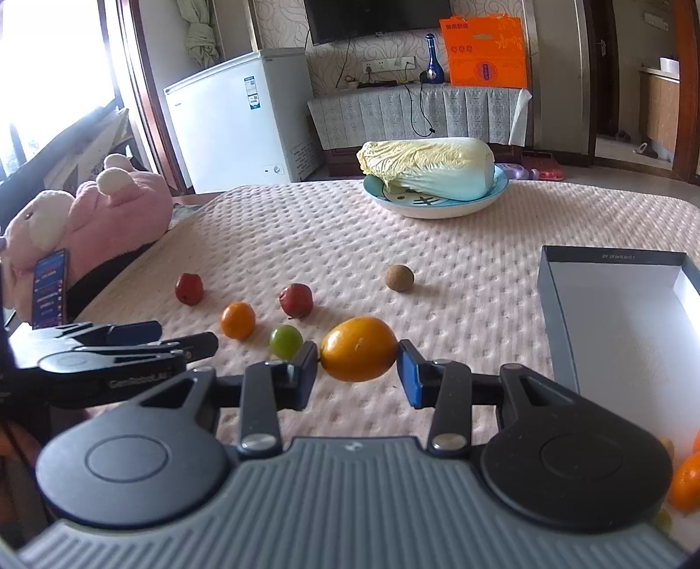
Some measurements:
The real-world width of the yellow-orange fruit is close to three centimetres.
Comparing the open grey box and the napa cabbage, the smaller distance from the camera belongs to the open grey box.
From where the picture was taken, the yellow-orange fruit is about thirteen centimetres away.
